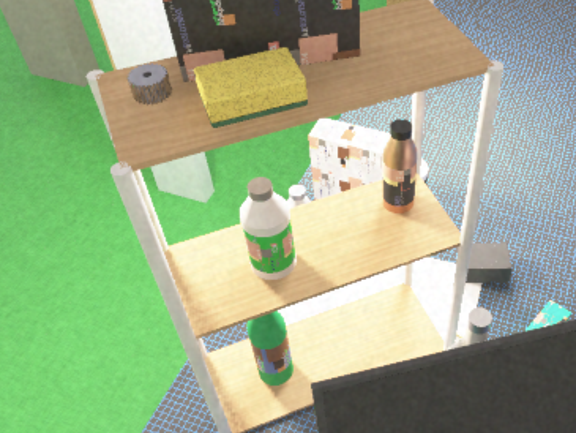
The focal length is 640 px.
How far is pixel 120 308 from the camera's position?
2.377m

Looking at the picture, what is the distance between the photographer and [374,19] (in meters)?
0.759

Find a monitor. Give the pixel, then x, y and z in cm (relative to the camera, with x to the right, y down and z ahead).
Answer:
(519, 414), at (27.0, 23.2, 71.7)

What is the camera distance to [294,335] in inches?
45.17

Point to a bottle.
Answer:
(270,348)

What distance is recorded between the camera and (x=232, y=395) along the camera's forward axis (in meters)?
1.080

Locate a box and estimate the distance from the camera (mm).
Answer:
(264, 11), 656 mm

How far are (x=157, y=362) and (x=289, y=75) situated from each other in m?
1.743

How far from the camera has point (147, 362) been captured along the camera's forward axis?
2.209 meters

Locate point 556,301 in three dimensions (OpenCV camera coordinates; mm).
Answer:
(499, 157, 1145)

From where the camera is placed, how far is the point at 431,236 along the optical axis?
897 millimetres

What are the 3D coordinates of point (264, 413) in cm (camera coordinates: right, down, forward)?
(-3.8, 32.1, 105.1)

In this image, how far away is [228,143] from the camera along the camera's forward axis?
24.94 inches

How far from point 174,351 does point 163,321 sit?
0.451 ft

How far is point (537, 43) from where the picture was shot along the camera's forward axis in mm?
1725

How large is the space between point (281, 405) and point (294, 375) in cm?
5.8
